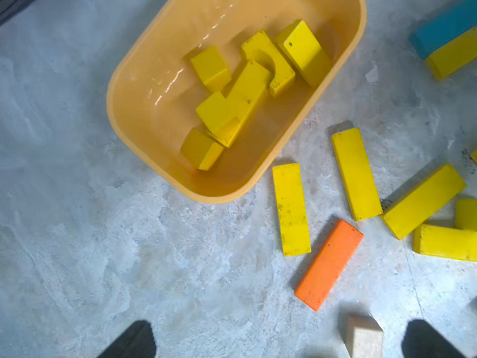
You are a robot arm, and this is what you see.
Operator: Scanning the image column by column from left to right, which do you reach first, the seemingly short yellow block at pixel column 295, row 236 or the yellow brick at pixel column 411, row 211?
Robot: the seemingly short yellow block
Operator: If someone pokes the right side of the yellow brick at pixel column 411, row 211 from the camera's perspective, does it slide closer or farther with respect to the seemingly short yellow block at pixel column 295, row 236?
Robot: closer
